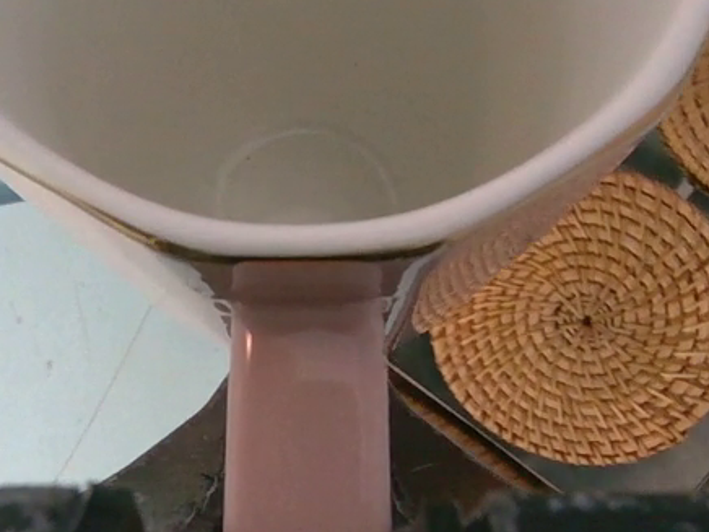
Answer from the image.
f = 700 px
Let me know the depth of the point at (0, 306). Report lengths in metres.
~0.311 m.
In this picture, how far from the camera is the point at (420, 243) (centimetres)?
~6.3 cm.
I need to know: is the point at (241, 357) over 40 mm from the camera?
Yes.
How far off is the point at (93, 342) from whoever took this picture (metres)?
~0.302 m.
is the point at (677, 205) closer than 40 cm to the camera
Yes.
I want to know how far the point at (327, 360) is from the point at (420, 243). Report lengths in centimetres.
~1.9 cm.
